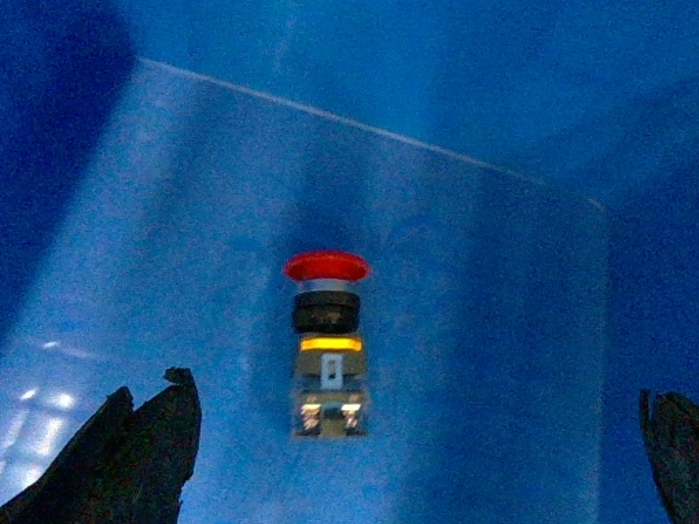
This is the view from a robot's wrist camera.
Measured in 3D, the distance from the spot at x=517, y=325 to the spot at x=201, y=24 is 21.8 centimeters.
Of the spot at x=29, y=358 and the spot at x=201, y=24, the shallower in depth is the spot at x=29, y=358.
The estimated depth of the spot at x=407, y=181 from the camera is 30.7 centimeters.
